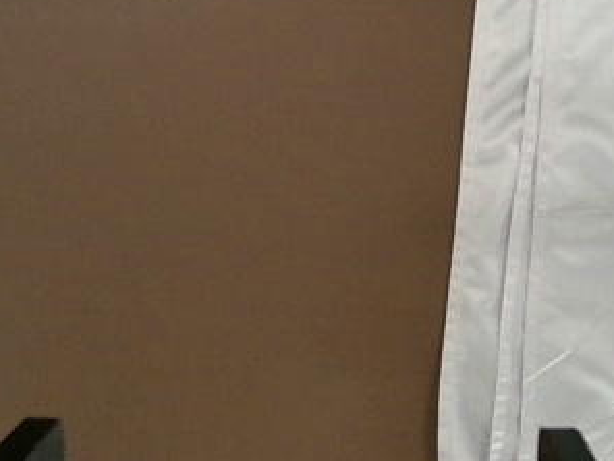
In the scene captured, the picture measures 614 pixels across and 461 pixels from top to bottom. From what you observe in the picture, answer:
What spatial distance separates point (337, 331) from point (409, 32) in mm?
234

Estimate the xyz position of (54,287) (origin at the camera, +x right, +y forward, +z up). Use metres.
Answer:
(-0.196, 0.643, -0.043)

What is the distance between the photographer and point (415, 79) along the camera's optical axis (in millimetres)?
566

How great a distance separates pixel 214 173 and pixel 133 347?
0.517 ft

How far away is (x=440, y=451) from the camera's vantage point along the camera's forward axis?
639mm

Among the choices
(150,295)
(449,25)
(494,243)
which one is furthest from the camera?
(150,295)

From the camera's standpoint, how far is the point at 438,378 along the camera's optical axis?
63.1 centimetres

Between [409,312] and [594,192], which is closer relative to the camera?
[594,192]

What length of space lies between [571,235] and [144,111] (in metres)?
0.328

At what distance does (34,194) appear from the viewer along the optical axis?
0.623m

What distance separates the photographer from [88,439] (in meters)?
0.680

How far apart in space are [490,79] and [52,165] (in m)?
0.331

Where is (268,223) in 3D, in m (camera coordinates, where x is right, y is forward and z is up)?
(-0.028, 0.610, 0.006)

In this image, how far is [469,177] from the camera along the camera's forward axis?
0.580 m

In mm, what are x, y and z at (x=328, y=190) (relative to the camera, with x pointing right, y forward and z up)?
(17, 597, 31)

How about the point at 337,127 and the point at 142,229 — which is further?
the point at 142,229

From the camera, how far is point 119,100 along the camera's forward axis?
59.5 cm

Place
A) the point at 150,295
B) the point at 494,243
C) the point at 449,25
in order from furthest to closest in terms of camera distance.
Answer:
1. the point at 150,295
2. the point at 494,243
3. the point at 449,25

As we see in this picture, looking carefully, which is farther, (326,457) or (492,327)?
(326,457)

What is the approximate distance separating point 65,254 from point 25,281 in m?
0.040

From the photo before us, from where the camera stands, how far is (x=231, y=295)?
0.630 m

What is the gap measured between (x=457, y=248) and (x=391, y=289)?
6.0 centimetres

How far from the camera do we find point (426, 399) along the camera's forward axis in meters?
0.638
